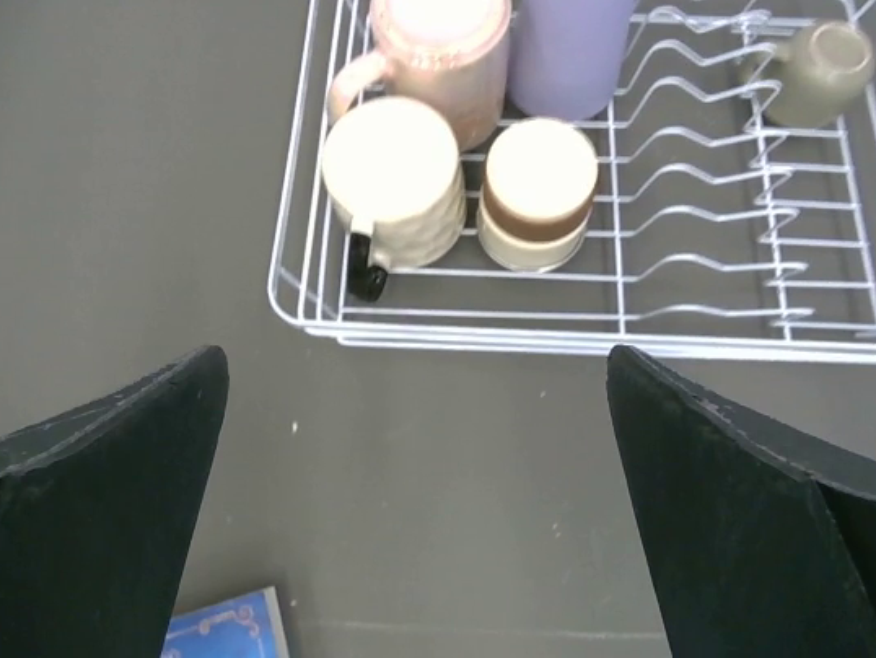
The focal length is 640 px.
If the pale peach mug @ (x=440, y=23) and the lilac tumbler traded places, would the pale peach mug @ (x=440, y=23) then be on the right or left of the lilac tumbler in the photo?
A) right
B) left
A)

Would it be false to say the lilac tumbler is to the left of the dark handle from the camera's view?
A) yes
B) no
A)

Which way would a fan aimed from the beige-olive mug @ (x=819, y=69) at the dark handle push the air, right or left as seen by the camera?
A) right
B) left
B)

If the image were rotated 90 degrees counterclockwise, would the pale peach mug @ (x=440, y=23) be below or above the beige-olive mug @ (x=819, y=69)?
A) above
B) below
B)

